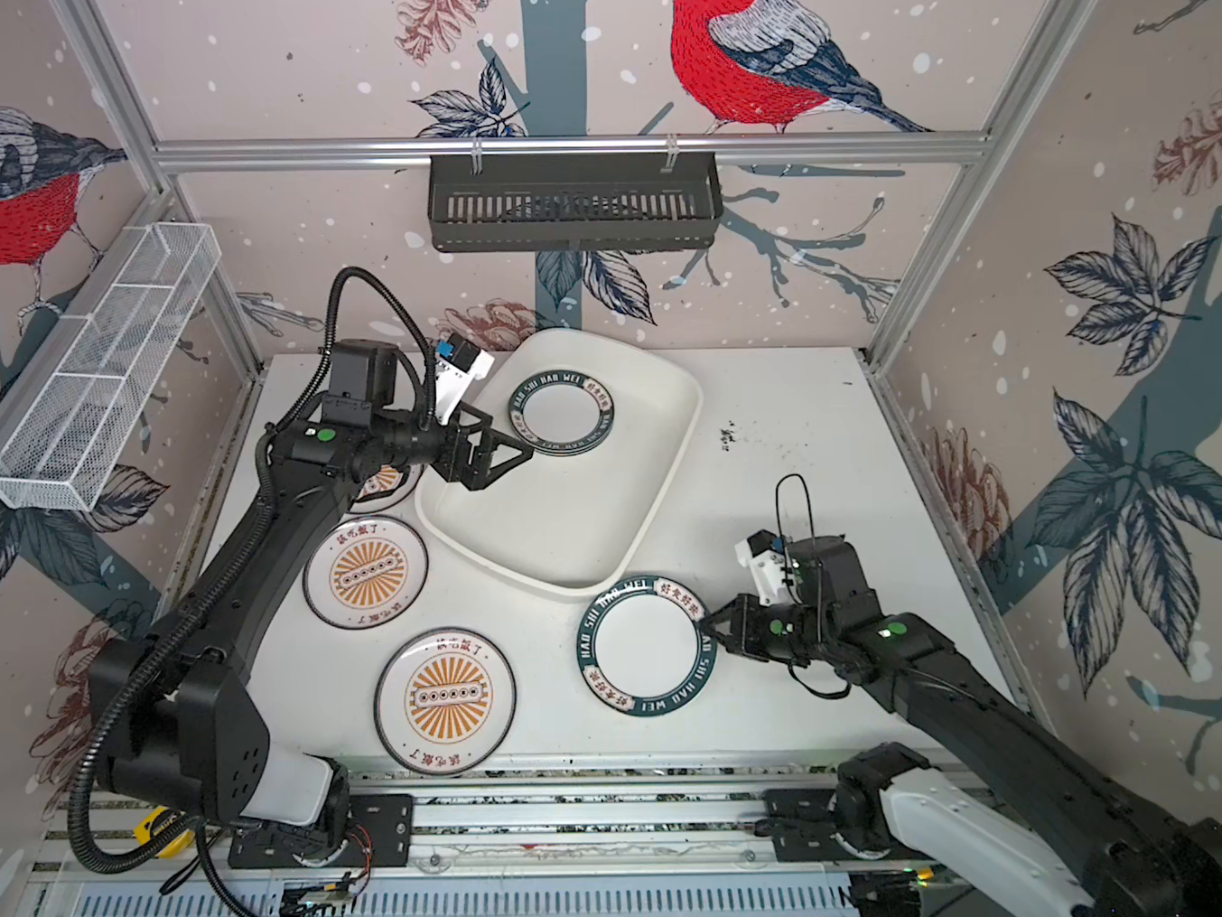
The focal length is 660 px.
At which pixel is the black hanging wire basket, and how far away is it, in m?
(515, 208), 1.070 m
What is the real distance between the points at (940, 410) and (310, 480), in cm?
104.4
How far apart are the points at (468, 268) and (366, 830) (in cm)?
83.1
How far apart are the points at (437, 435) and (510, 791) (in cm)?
44.4
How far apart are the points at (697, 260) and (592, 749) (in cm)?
77.7
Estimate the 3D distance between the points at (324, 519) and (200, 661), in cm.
15.2
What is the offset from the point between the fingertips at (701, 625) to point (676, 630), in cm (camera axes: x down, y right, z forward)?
0.8, -3.0, 0.8
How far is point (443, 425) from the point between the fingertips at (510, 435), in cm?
10.4
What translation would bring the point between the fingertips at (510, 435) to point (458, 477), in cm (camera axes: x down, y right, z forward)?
4.2, -5.3, -8.0
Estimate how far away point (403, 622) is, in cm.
90.1
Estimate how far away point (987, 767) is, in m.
0.506
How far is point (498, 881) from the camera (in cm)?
72.0
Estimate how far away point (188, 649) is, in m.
0.428
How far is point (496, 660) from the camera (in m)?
0.863
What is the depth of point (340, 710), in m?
0.827
